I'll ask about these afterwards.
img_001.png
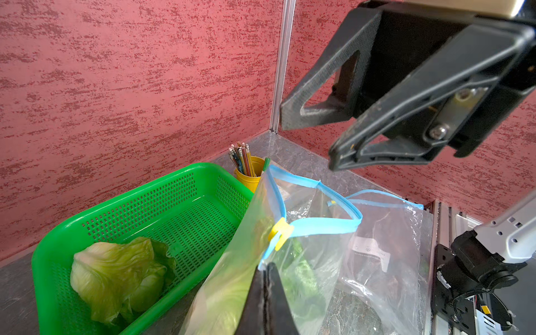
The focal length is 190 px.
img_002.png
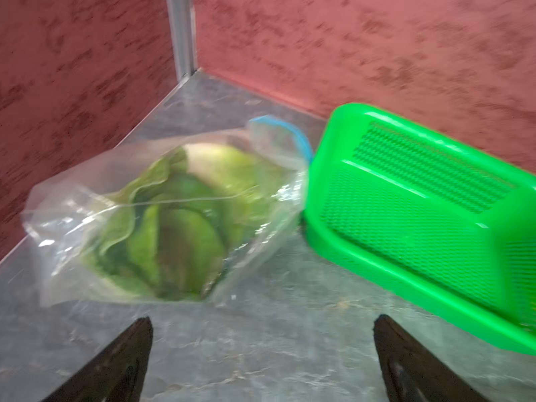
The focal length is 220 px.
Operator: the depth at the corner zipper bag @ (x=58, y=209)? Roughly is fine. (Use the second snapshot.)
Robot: 12 centimeters
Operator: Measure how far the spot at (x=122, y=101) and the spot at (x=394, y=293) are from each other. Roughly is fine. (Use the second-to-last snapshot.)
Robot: 75 centimeters
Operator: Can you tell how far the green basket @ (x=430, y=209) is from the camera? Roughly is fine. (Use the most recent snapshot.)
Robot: 41 centimeters
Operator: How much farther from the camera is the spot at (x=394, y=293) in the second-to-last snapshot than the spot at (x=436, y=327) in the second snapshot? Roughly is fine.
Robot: 11 centimeters
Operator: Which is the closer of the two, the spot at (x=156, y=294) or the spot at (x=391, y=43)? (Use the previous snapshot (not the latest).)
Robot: The spot at (x=391, y=43)
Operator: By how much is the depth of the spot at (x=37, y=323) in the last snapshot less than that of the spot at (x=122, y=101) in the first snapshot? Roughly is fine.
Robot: 22 centimeters
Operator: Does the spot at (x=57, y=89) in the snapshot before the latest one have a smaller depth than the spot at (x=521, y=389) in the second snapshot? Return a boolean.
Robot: False
